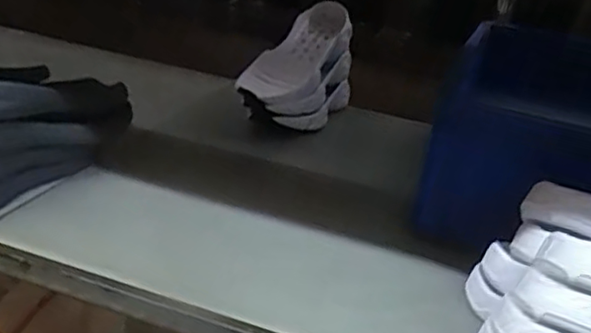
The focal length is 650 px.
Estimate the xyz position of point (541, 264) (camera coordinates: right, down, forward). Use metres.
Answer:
(0.195, 0.077, 0.509)

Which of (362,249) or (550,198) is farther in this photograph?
(362,249)

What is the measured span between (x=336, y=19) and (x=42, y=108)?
0.54 meters

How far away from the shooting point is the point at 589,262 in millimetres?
484

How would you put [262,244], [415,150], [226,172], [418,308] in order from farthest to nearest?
[415,150] → [226,172] → [262,244] → [418,308]

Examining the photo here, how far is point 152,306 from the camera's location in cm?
61.5

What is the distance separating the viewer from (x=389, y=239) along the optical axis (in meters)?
0.75

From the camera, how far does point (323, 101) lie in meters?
1.03

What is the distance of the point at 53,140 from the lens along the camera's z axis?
0.73 m

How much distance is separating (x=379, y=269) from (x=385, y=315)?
0.08 m

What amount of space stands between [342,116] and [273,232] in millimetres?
409

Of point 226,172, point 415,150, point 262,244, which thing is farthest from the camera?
point 415,150

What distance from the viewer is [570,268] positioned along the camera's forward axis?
48.5 cm

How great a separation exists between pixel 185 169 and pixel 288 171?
147 millimetres

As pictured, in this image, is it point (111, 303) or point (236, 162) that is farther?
point (236, 162)

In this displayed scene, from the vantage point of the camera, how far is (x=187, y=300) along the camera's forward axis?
59.7 cm

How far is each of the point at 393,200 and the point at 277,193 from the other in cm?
15.2

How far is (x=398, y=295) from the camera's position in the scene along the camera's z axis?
0.66 meters

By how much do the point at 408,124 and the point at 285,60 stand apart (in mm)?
227

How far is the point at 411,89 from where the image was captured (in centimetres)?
168.0

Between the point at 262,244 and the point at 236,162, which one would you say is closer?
the point at 262,244

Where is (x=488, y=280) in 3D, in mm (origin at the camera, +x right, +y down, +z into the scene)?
(183, 107, 608)

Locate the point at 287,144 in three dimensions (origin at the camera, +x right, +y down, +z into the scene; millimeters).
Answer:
(-11, -31, 972)
